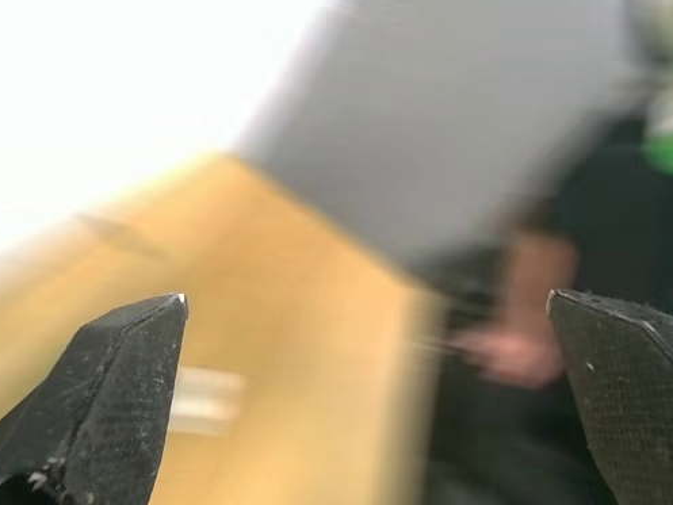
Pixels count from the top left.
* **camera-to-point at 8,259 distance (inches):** 13.6
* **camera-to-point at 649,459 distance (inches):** 2.8
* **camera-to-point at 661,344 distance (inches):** 2.9
